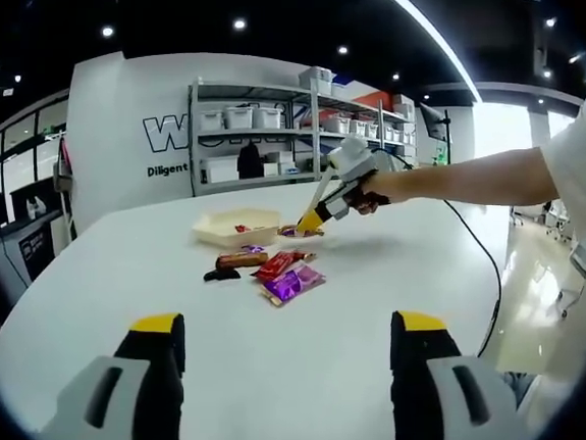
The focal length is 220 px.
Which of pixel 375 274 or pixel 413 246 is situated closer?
pixel 375 274

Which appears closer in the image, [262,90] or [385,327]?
[385,327]

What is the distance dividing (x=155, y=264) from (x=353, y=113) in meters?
4.018

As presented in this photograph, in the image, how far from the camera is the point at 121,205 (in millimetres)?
1960

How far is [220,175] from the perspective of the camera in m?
2.183

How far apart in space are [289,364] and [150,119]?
280.7 centimetres

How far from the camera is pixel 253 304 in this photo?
244mm

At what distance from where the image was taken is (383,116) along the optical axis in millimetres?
3576

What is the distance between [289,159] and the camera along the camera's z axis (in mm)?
2723

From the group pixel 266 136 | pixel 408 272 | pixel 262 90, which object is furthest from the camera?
pixel 266 136

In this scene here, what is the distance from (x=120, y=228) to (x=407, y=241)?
0.835 meters

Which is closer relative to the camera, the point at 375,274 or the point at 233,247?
the point at 375,274

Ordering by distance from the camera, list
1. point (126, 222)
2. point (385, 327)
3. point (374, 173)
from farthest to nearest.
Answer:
point (126, 222) → point (374, 173) → point (385, 327)

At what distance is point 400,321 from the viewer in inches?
3.52

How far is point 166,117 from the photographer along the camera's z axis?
6.782ft

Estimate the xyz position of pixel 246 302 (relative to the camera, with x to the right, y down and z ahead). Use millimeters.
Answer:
(-57, 102, 248)

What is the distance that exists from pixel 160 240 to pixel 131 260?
0.116 m

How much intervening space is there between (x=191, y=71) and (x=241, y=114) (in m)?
1.119

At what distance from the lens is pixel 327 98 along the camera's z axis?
2.672 metres

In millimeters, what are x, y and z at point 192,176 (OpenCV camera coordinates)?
(-1232, -540, 2401)

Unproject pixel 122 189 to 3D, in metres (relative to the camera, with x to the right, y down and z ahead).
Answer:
(-1.997, -0.365, 1.936)

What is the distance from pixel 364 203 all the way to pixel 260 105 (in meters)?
2.867

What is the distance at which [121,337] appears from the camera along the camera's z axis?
0.156 m
